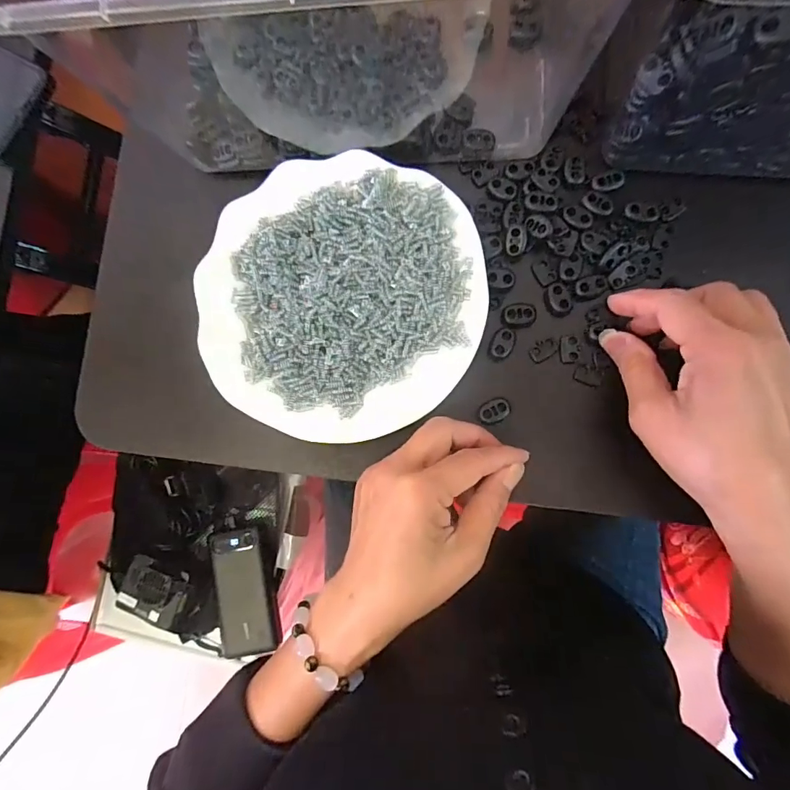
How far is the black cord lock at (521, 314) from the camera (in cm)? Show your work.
Endpoints: (501, 316), (536, 316)
Physical size: about 2.3 cm
Size in pixels = 536 - 501 = 35 px
Focal length: about 450 px
Distance from the camera = focal length * physical size / size in pixels = 450 * 2.3 / 35 = 29.6 cm
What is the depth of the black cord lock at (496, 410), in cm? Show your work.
Endpoints: (478, 411), (511, 411)
Physical size: about 2.1 cm
Size in pixels = 511 - 478 = 33 px
Distance from the camera = focal length * physical size / size in pixels = 450 * 2.1 / 33 = 28.6 cm
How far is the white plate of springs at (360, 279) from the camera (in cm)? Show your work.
Endpoints: (193, 292), (489, 292)
Physical size: about 19.0 cm
Size in pixels = 489 - 193 = 296 px
Distance from the camera = focal length * physical size / size in pixels = 450 * 19.0 / 296 = 28.9 cm
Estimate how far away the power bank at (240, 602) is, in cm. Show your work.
Endpoints: (238, 530), (252, 656)
Physical size: about 16.4 cm
Size in pixels = sqrt((252 - 238)^2 + (656 - 530)^2) = 127 px
Distance from the camera = focal length * physical size / size in pixels = 450 * 16.4 / 127 = 58.1 cm
